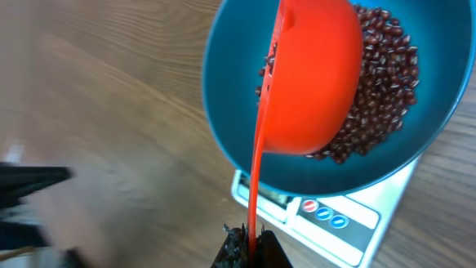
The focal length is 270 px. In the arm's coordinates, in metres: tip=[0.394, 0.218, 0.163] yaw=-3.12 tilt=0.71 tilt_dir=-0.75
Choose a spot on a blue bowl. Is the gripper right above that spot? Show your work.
Blue bowl: at (439, 21)
Where the gripper would land: (352, 195)
Offset right in the picture ≈ 0.060 m
Offset up in the picture ≈ 0.108 m
Picture right, in the arm's axes = (cos(yaw), sin(yaw)) = (cos(-3.12), sin(-3.12)) = (-1.000, -0.022)
Picture up, in the arm's axes = (-sin(yaw), cos(yaw)) = (0.022, -1.000)
Move = offset right × picture right + offset up × picture up = 0.060 × (-1.000, -0.022) + 0.108 × (0.022, -1.000) = (-0.058, -0.109) m
Target = tip + move = (0.394, 0.218) + (-0.058, -0.109) = (0.336, 0.109) m
Length of the move = √((-0.058)² + (-0.109)²) = 0.123 m
Lined up (within 0.02 m)? 0.123 ≥ 0.02, so no
